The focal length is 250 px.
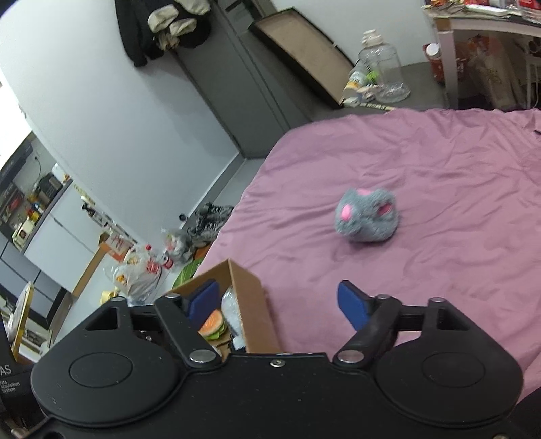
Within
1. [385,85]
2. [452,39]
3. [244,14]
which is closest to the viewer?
[452,39]

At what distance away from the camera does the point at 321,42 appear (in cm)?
81.6

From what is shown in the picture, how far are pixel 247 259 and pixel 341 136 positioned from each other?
0.354 m

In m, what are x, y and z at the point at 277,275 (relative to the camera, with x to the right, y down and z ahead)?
(0.001, 0.087, 0.407)

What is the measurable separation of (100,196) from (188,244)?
1.808ft

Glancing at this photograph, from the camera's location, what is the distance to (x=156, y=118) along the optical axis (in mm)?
1244

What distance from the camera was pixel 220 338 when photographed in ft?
1.196

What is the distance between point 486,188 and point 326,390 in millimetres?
408

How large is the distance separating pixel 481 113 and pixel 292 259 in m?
0.502

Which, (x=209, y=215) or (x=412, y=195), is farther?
(x=209, y=215)

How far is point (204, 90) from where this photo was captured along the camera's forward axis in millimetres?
1406

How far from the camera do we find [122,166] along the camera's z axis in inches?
44.67

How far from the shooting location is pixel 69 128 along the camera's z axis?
33.84 inches

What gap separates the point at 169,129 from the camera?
131.7 cm

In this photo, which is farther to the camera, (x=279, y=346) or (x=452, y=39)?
(x=452, y=39)

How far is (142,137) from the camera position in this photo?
120.0 cm

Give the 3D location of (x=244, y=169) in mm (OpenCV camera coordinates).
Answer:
(-222, -363, 1703)
